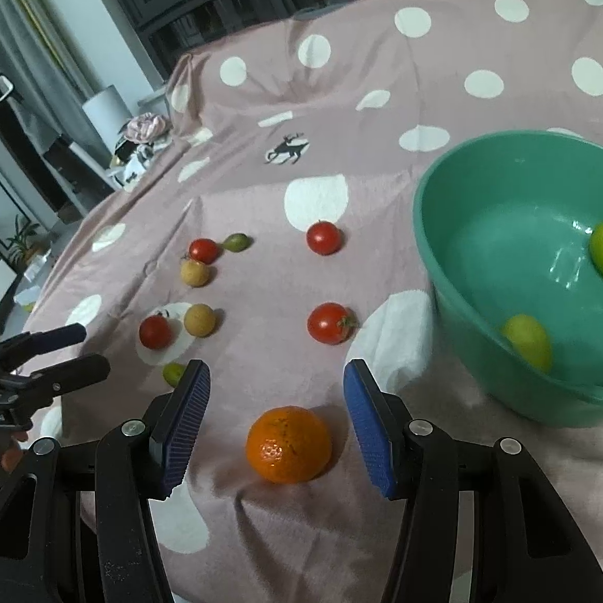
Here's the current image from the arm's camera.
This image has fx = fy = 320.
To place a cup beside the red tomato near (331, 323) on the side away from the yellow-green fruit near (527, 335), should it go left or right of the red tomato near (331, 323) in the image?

left

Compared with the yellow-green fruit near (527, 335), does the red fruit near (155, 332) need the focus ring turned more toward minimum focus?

no

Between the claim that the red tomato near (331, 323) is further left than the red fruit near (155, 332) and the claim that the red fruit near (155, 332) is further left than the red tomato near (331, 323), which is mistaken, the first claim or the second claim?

the first claim

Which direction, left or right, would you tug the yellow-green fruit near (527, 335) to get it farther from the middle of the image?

right

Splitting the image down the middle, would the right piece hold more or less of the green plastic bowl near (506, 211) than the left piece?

more

